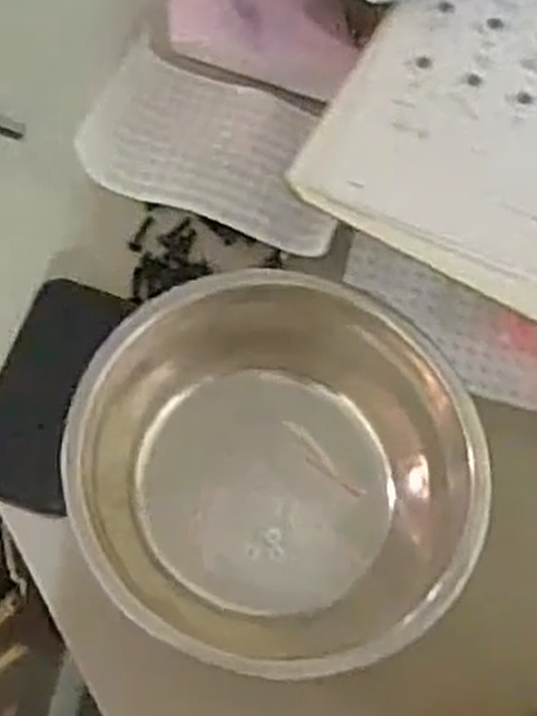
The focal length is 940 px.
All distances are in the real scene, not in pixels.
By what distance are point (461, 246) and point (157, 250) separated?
0.717 ft

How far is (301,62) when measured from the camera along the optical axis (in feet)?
2.319

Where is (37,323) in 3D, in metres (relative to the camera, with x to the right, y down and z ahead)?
(-0.163, -0.023, 0.654)

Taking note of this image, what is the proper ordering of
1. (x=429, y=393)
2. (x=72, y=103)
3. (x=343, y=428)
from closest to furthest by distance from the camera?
(x=429, y=393), (x=343, y=428), (x=72, y=103)

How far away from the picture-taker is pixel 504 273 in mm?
602

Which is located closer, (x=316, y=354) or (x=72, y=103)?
(x=316, y=354)

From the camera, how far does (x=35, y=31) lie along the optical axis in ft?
2.432

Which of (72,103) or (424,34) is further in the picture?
(72,103)

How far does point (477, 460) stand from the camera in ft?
1.945

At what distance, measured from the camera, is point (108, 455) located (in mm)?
575

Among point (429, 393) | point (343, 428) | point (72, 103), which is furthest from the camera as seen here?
point (72, 103)

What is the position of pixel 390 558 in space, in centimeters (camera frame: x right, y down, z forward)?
(7.9, 13.2, 62.0)

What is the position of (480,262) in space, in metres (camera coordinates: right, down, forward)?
(0.129, -0.058, 0.605)

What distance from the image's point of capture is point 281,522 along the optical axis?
641 millimetres

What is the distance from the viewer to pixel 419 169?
0.621 meters

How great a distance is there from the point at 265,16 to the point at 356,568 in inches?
15.94

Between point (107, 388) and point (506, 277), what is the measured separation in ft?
0.832

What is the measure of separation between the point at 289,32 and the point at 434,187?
0.184 meters

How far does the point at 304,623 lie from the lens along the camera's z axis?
0.592 meters

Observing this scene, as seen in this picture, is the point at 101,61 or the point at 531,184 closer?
the point at 531,184

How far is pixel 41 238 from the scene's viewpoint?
67.9 cm

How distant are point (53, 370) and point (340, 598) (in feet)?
0.807

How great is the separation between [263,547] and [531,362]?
0.234m
